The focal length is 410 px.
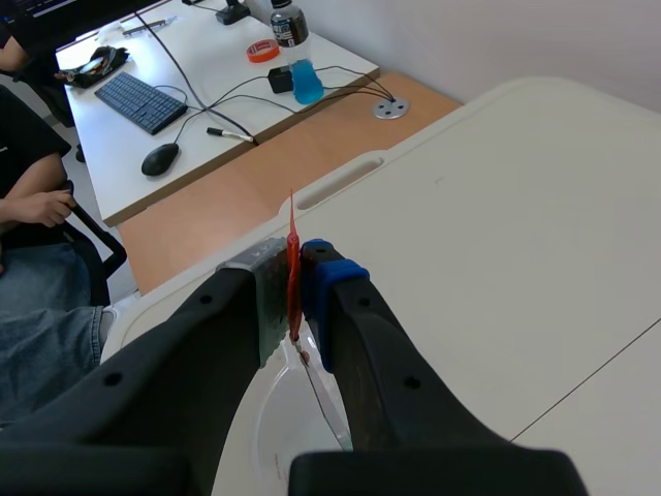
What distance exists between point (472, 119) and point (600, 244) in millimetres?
193

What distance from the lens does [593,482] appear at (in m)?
0.220

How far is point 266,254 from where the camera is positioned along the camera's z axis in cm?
11.3

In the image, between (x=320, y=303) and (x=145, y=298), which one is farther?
(x=145, y=298)

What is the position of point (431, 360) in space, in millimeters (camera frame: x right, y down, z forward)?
(67, 80, 284)

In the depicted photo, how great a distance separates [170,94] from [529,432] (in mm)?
1191

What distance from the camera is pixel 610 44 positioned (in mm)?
513

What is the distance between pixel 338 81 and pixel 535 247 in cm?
78.4

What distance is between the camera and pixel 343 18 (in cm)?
102.4

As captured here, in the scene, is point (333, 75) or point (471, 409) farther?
point (333, 75)

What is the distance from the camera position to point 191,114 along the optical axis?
1027 millimetres

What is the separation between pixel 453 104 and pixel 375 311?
0.843 metres

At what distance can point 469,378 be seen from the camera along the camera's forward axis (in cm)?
27.0

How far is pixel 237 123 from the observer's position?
3.099 ft

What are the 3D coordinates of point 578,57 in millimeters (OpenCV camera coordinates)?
(340, -264, 558)

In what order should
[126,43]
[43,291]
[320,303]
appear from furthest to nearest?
1. [126,43]
2. [43,291]
3. [320,303]

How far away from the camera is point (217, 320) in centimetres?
8.4
